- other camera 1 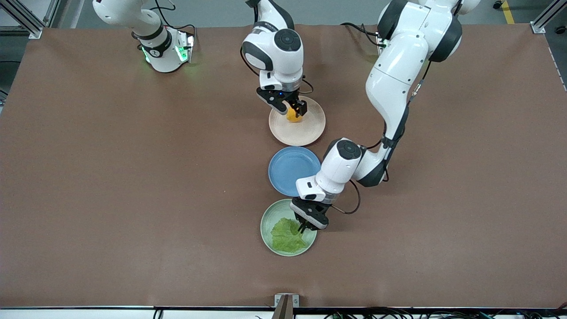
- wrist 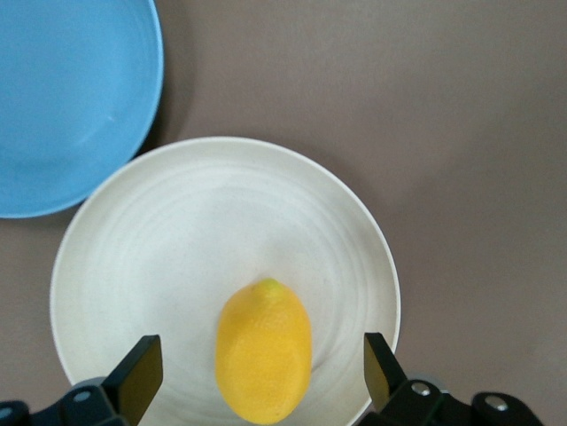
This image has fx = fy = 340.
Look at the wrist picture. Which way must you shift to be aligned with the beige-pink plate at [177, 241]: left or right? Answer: left
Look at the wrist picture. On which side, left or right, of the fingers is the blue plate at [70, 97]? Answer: left
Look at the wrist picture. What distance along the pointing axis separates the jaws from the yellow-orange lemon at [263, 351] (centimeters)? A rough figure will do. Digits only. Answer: 3
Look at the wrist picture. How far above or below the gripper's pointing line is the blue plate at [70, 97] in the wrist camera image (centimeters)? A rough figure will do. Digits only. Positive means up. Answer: 13
